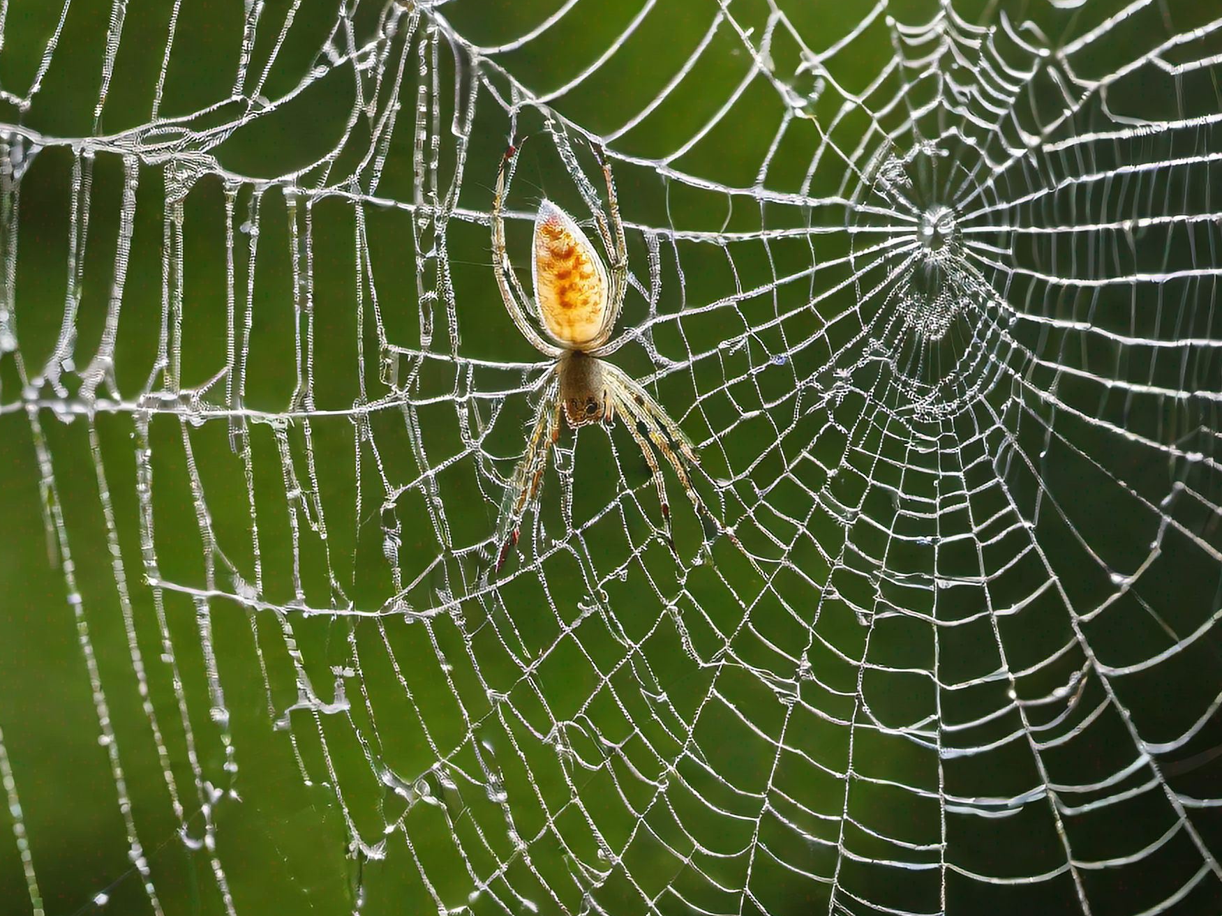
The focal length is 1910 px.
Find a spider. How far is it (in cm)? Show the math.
Position in the image: (583, 355)
Opposite edges: (519, 141), (673, 548)
Size in pixels = √((673 − 519)² + (548 − 141)²) = 435 px
Physical size ≈ 2.5 cm
Distance from the camera = focal length × physical size ÷ size in pixels = 1910 × 2.5 ÷ 435 = 11.0 cm
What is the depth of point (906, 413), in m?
0.13
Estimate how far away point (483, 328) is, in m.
0.12
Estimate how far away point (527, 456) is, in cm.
11.1
